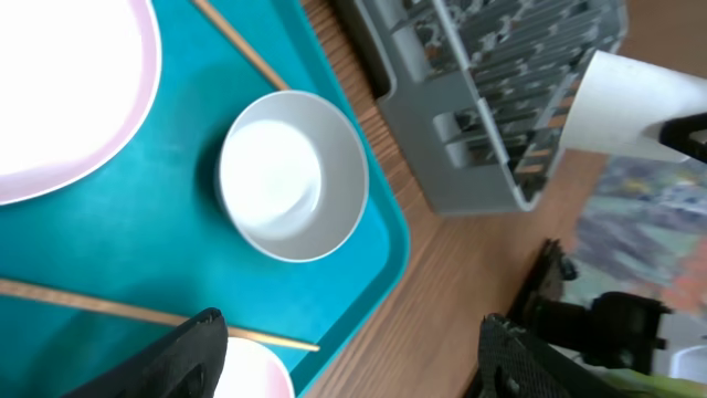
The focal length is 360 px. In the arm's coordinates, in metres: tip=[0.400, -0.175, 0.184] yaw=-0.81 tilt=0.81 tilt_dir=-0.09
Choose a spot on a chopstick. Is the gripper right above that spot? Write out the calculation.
Chopstick: at (148, 316)
Going straight down, the gripper lands at: (180, 256)
Offset right in the image ~ -0.019 m
Offset up in the image ~ -0.037 m
Image right, in the arm's axes = (cos(yaw), sin(yaw)) = (cos(-0.81), sin(-0.81)) = (0.689, -0.724)
Image up, in the arm's axes = (-sin(yaw), cos(yaw)) = (0.724, 0.689)
Move = offset right * image right + offset up * image up = -0.019 * (0.689, -0.724) + (-0.037) * (0.724, 0.689) = (-0.040, -0.012) m
Target = tip + move = (0.400, -0.175) + (-0.040, -0.012) = (0.360, -0.187) m
Distance to move = sqrt((-0.040)**2 + (-0.012)**2) = 0.042 m
Lined up (within 0.02 m)? 0.042 >= 0.02, so no
